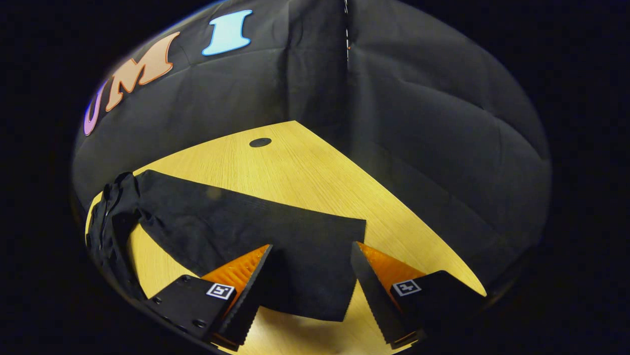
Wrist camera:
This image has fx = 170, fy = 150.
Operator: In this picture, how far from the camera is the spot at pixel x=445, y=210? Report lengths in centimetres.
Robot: 47.9 cm
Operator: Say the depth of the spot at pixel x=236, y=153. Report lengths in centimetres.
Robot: 33.9 cm
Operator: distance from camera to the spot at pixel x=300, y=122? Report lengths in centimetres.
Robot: 60.3 cm
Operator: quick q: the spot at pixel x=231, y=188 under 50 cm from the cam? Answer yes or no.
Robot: yes
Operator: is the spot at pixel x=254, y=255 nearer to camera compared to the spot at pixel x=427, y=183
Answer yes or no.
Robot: yes
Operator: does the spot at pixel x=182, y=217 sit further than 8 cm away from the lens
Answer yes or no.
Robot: yes
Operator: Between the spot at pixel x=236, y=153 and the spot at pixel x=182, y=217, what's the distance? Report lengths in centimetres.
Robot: 20.9 cm
